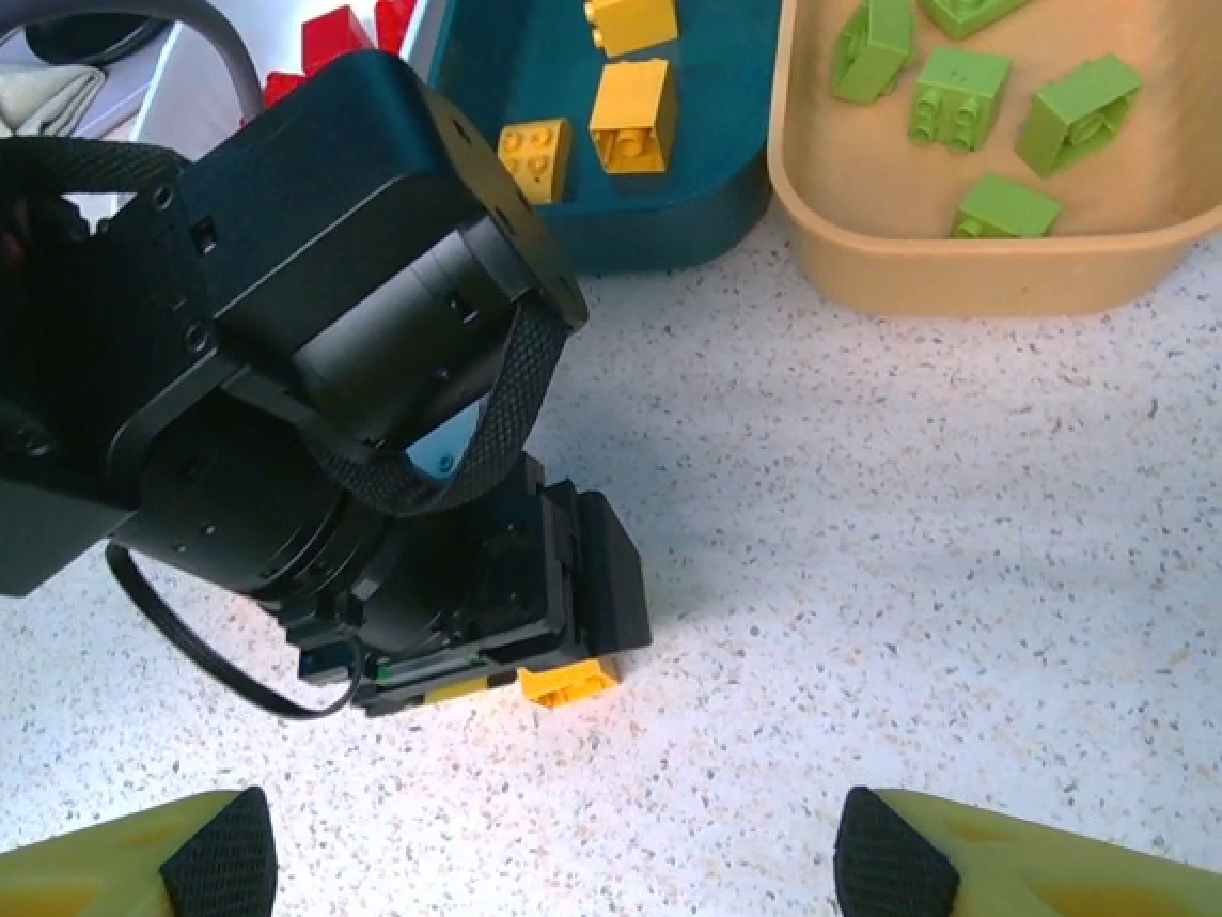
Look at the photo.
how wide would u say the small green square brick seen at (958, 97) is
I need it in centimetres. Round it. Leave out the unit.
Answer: 3
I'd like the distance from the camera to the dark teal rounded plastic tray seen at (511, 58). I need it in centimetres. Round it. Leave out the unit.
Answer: 45
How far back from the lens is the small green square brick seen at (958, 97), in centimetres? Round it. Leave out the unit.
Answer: 34
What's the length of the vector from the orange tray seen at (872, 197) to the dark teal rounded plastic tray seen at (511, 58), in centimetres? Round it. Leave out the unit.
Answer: 21
